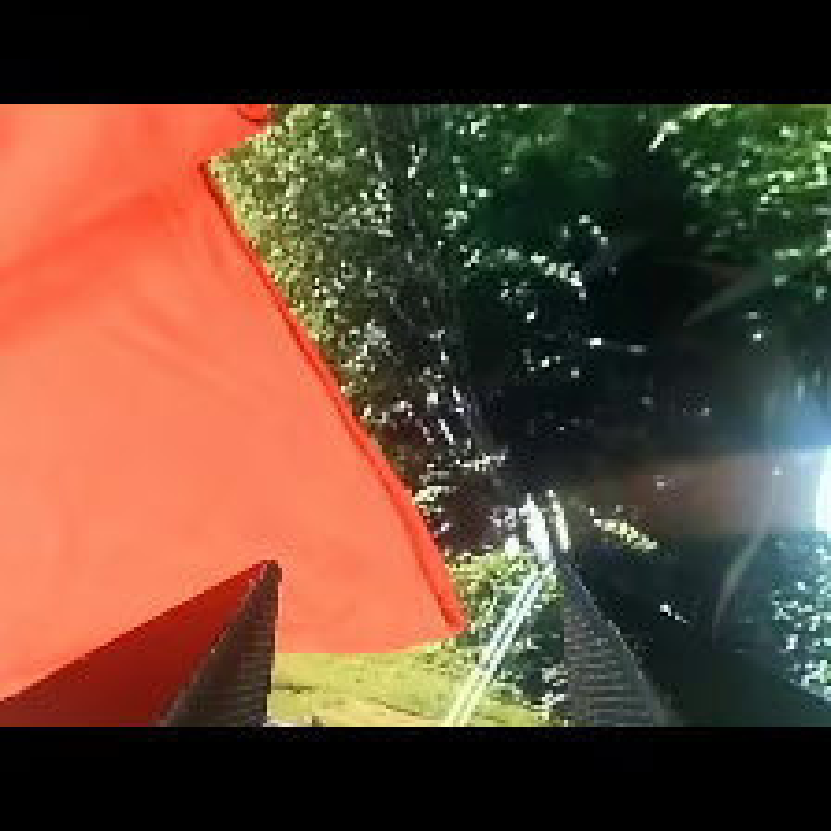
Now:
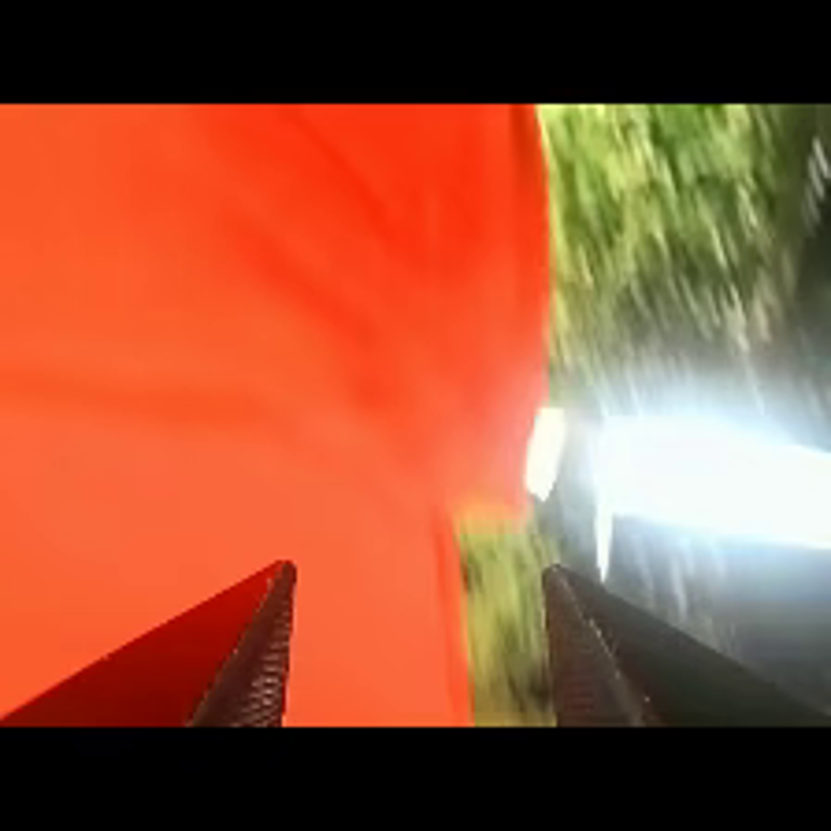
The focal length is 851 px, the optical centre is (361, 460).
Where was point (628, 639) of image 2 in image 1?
on the gripper
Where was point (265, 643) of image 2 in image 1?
on the gripper
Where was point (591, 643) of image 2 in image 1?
on the gripper
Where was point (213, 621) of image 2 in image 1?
on the gripper
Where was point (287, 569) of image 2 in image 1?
on the gripper
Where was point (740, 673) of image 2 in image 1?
on the gripper
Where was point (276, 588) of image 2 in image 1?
on the gripper
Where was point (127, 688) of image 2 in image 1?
on the gripper
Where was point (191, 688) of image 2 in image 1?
on the gripper
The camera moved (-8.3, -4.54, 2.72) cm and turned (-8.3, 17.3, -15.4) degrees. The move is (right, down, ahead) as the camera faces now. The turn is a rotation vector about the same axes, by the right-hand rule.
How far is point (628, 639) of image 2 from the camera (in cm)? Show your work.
Same point in image 1: it moves with the camera, so can't triangulate
Depth ~ 12.8 cm
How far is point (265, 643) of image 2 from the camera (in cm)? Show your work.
Same point in image 1: it moves with the camera, so can't triangulate
Depth ~ 14.5 cm
